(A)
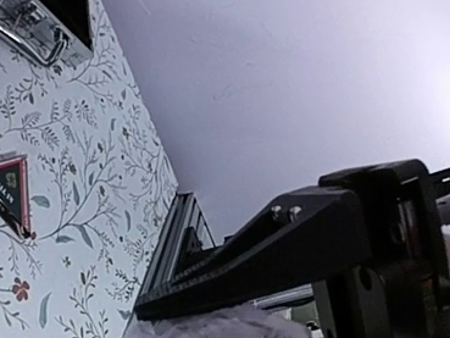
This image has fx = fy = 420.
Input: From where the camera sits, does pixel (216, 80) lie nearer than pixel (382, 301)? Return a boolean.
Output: False
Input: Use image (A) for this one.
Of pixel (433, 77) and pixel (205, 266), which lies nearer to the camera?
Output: pixel (205, 266)
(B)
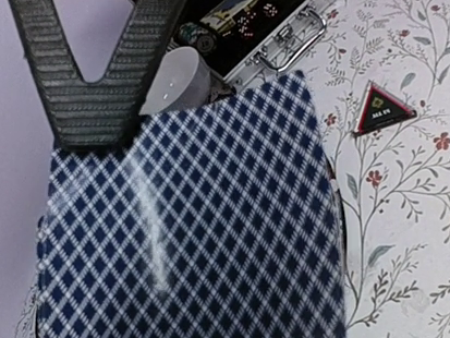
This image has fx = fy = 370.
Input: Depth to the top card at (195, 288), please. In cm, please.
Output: 6.4
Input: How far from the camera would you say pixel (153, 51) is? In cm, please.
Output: 7.8
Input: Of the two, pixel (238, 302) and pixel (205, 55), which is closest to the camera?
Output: pixel (238, 302)
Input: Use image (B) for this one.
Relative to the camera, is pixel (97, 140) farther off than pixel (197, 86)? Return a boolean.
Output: False
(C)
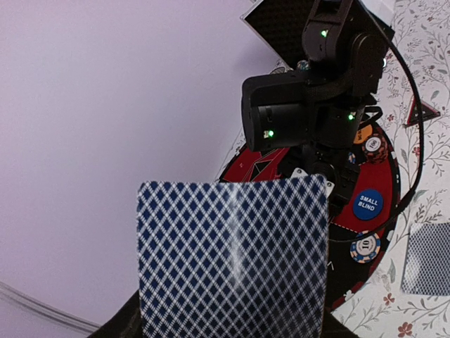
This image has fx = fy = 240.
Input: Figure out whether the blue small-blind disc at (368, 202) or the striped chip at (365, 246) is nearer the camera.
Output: striped chip
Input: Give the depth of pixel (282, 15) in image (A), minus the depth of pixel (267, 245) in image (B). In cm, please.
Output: 61.3
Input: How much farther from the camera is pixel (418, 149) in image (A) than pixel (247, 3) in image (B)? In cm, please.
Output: 19.8
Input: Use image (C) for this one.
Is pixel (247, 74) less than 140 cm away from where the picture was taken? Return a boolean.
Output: True
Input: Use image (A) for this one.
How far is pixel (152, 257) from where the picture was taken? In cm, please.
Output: 51.2
